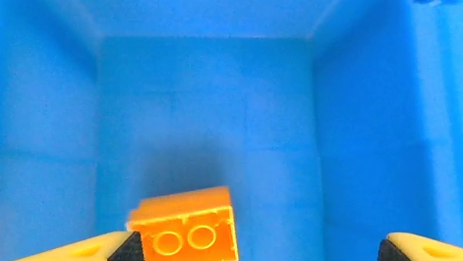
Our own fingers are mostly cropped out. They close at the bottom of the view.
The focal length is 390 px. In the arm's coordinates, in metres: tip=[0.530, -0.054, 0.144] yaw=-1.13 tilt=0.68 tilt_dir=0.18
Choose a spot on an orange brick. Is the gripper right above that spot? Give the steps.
Orange brick: at (185, 228)
Where the gripper would land: (223, 219)
Gap right in the image: about -0.017 m
Gap up in the image: about -0.004 m
Image right, in the arm's axes = (cos(yaw), sin(yaw)) = (cos(-1.13), sin(-1.13)) = (0.427, -0.904)
Image up, in the arm's axes = (-sin(yaw), cos(yaw)) = (0.904, 0.427)
Move = gap right * image right + gap up * image up = -0.017 * (0.427, -0.904) + (-0.004) * (0.904, 0.427) = (-0.011, 0.014) m
Target = tip + move = (0.530, -0.054) + (-0.011, 0.014) = (0.519, -0.040) m
Distance to move = sqrt((-0.011)^2 + 0.014^2) = 0.018 m
Lined up (within 0.02 m)? 0.018 < 0.02, so yes
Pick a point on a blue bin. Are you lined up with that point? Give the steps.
Blue bin: at (349, 57)
Where the gripper would land: (223, 219)
Gap right in the image: about 0.057 m
Gap up in the image: about 0.075 m
Image right, in the arm's axes = (cos(yaw), sin(yaw)) = (cos(-1.13), sin(-1.13)) = (0.427, -0.904)
Image up, in the arm's axes = (-sin(yaw), cos(yaw)) = (0.904, 0.427)
Move = gap right * image right + gap up * image up = 0.057 * (0.427, -0.904) + 0.075 * (0.904, 0.427) = (0.092, -0.020) m
Target = tip + move = (0.530, -0.054) + (0.092, -0.020) = (0.622, -0.074) m
Distance to move = sqrt(0.092^2 + (-0.020)^2) = 0.094 m
Lined up (within 0.02 m)? 0.094 >= 0.02, so no
